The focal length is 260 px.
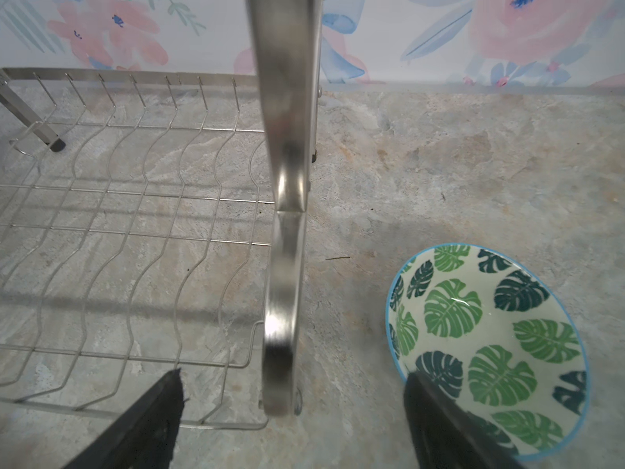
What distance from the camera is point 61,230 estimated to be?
0.26 meters

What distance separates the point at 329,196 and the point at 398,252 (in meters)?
0.09

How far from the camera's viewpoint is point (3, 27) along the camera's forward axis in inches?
12.62

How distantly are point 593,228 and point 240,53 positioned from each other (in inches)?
17.77

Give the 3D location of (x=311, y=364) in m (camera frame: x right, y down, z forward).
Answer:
(-0.002, 0.100, 0.216)

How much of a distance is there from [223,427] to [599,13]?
57.2 centimetres

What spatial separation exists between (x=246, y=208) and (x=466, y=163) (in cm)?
25.5

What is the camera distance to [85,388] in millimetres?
198

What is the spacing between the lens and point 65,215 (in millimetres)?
263

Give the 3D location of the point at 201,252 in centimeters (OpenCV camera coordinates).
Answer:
(-11.1, 1.7, 25.3)

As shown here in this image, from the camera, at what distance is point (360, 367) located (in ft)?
0.71

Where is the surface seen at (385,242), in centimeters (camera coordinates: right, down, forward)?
(7.1, 0.7, 26.7)

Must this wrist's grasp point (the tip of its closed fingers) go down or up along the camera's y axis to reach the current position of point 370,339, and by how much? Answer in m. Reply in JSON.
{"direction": "down", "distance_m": 0.033}

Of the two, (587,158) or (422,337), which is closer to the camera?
(422,337)

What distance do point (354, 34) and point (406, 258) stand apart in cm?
28.0

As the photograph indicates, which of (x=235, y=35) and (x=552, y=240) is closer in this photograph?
(x=552, y=240)

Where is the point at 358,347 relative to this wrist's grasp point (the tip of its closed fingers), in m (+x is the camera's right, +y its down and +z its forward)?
(0.045, 0.038, 0.130)

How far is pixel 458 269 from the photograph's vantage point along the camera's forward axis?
0.22 m

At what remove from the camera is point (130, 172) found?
290 mm

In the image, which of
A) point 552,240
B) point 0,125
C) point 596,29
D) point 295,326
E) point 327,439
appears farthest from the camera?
point 596,29

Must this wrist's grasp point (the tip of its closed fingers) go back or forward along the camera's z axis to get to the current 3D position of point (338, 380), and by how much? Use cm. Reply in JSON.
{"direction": "forward", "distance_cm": 11.8}

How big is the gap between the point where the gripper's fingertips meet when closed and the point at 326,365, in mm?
134

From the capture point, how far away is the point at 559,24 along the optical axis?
345 mm

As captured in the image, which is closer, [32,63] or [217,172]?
[217,172]

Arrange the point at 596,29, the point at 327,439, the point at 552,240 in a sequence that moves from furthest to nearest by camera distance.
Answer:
the point at 596,29, the point at 552,240, the point at 327,439

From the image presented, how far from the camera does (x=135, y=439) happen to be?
2.50 inches

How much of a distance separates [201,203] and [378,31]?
0.30 m
